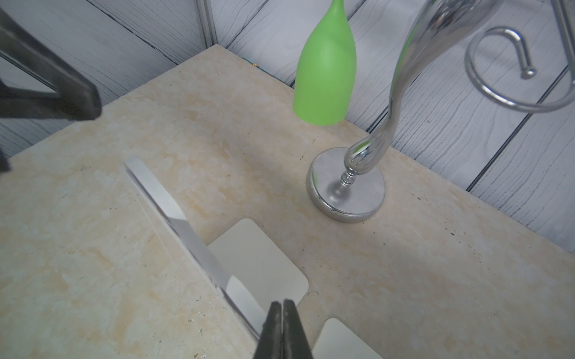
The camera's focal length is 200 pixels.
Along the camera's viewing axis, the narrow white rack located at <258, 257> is 311 mm out.
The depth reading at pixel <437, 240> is 353 mm.
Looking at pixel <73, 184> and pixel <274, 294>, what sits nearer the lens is pixel <274, 294>.
